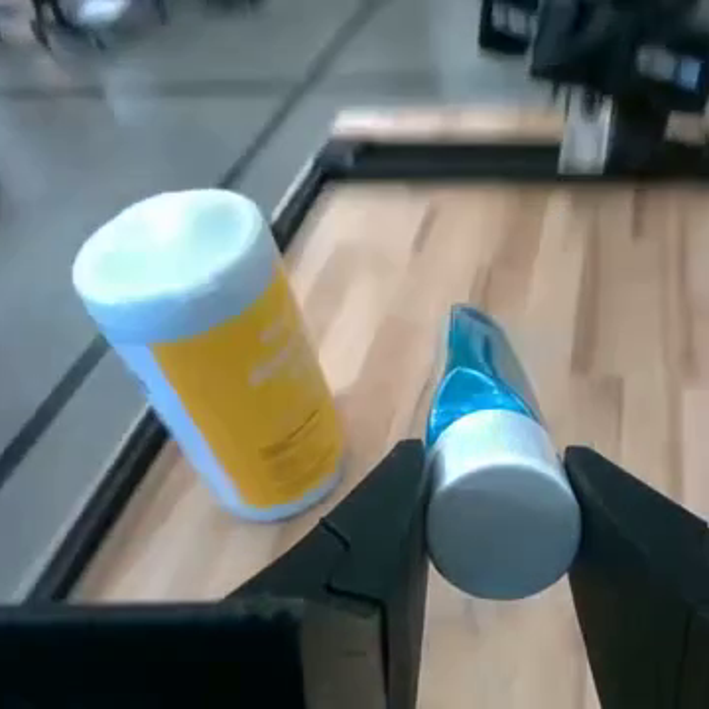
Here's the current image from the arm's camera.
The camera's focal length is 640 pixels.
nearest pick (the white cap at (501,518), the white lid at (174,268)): white cap
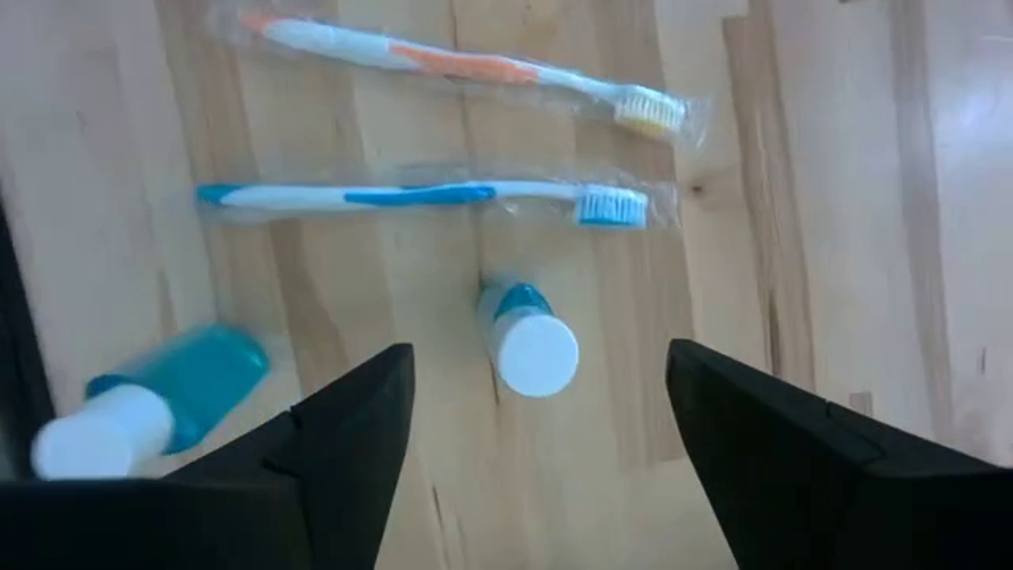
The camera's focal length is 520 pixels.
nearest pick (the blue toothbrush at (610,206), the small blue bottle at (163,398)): small blue bottle
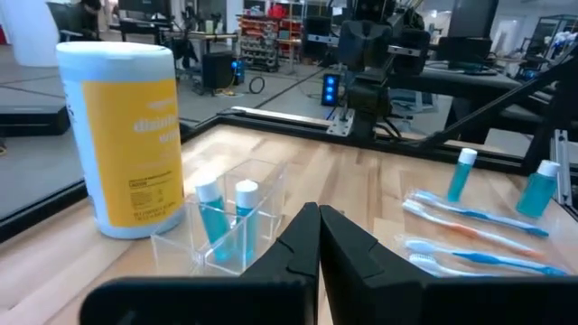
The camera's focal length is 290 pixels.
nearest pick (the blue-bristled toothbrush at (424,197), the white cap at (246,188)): white cap
